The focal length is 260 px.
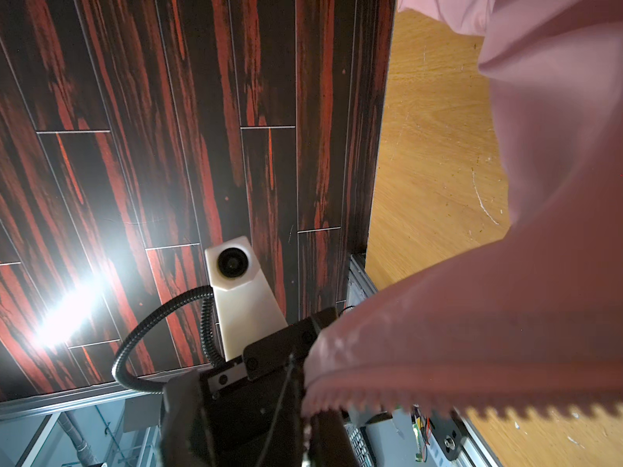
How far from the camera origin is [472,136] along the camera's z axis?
1.012 feet

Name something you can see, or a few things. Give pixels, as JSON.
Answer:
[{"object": "zipper teeth", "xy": [449, 404]}]

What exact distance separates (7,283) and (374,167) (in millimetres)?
811

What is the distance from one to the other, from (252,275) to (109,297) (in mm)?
586

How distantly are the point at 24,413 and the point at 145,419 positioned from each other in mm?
277

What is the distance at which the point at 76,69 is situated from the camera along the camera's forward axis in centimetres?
40.7

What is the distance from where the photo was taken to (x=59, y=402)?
2.126 ft

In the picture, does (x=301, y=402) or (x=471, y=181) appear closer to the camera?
(x=301, y=402)

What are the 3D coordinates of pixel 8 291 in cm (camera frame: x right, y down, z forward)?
(-62.5, 11.1, 52.1)

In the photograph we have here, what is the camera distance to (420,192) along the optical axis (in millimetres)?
409

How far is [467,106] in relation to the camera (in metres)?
0.310

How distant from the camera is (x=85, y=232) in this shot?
0.512 metres

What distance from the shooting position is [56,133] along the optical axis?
1.422 ft

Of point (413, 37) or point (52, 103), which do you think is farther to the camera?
point (52, 103)

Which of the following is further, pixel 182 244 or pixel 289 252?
pixel 289 252

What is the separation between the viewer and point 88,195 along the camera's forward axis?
486mm

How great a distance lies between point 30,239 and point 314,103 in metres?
0.610

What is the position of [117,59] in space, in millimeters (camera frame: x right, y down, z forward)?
(-318, -267, 415)
